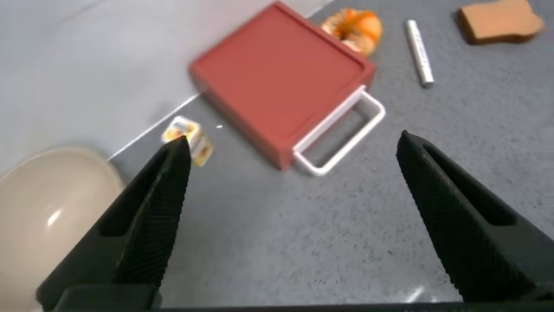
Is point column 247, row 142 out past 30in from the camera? No.
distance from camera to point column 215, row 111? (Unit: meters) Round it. 0.49m.
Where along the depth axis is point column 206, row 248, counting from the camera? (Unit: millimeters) 404mm.
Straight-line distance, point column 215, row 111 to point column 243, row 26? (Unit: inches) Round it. 6in.
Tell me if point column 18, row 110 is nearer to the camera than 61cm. Yes.
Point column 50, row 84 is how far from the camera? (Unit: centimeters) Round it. 34cm.
